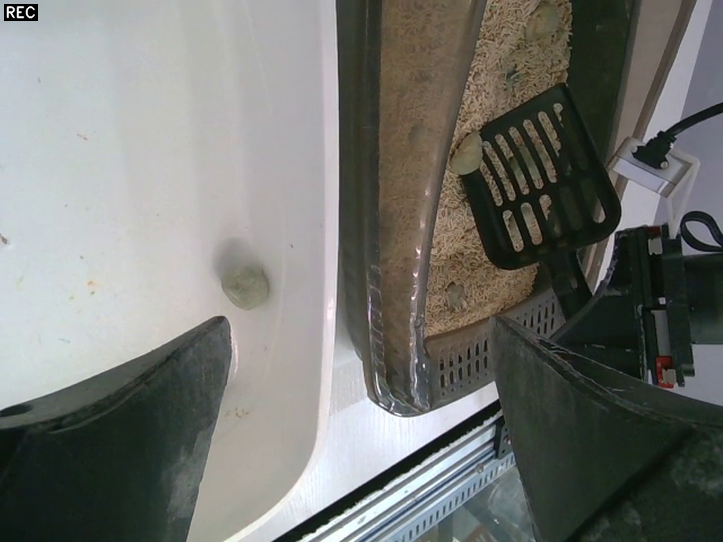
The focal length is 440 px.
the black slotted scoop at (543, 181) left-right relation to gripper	right
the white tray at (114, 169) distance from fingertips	0.165 meters
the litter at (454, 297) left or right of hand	right
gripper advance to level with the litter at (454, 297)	0.148 meters
